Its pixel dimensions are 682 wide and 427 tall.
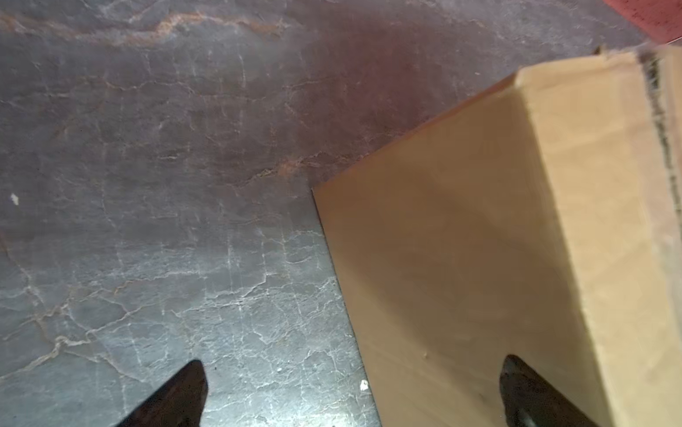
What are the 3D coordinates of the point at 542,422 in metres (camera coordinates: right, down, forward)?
(0.050, 0.048, 0.073)

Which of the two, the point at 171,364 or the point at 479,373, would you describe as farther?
the point at 171,364

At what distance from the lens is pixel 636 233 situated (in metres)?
0.094

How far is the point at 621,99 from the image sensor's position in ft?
0.305

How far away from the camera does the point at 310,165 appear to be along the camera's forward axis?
22.5 cm

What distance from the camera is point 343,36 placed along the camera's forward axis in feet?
0.813

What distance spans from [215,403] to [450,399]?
0.138 meters

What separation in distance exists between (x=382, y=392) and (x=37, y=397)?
0.191m

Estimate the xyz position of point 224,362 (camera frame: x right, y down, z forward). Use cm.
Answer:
(-7.2, 8.6, 19.0)

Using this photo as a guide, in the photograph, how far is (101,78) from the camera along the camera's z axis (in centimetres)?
17.9

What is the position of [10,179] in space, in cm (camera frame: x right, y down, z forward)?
(-17.0, -1.7, 16.0)

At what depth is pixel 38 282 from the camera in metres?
0.161

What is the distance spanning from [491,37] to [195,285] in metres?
0.375

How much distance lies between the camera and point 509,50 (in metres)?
0.337

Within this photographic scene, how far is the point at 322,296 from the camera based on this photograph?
0.219 meters

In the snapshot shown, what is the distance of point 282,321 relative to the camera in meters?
0.206

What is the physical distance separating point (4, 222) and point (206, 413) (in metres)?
0.143

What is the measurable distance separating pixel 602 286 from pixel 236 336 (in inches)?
7.40

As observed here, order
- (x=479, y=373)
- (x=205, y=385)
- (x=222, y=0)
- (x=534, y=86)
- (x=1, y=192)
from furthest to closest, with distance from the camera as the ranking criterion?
1. (x=222, y=0)
2. (x=1, y=192)
3. (x=479, y=373)
4. (x=205, y=385)
5. (x=534, y=86)

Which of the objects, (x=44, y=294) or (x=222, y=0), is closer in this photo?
(x=44, y=294)

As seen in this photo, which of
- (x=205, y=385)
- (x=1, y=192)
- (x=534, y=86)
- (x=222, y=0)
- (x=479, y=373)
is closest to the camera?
(x=534, y=86)

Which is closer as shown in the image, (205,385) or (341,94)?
(205,385)

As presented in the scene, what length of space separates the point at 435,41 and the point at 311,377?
0.302m
